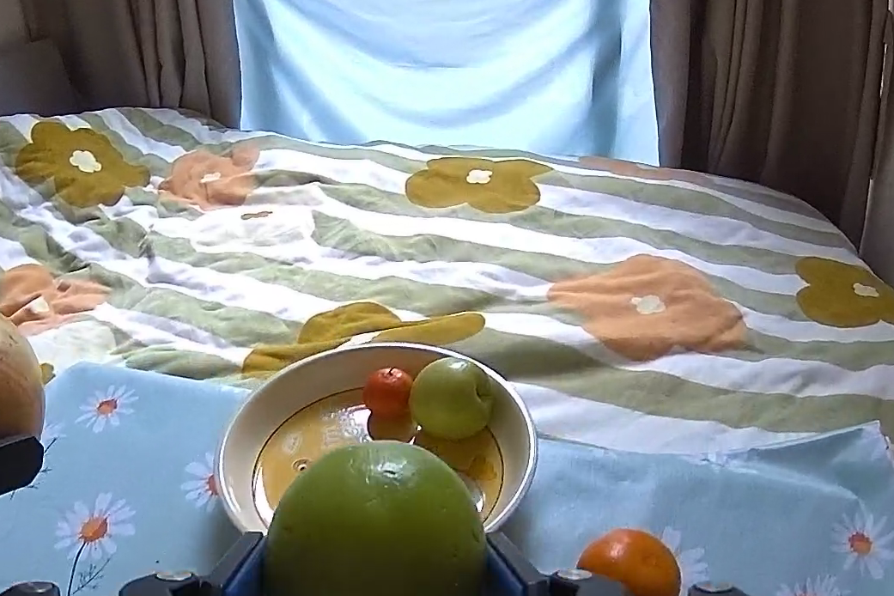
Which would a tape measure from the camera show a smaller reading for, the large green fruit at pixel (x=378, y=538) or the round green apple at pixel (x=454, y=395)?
the large green fruit
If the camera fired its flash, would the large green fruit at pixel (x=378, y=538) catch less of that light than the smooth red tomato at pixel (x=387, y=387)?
no
